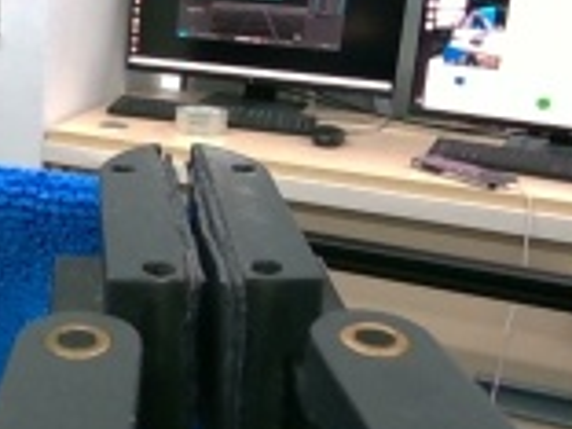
How far is the point at (500,353) from me, looking through this camera?
About 1.45 m

the camera and the point at (551,155) less than 3 m apart? Answer yes or no.
Yes

what depth is the point at (350,262) at
About 1.10 m

Is the camera more than 1 m away from the point at (49,42)? Answer yes or no.
Yes

Between the point at (500,353) and the point at (551,155), how far is it?
About 0.39 m

distance from camera to the point at (474,111)?
About 1.70 m

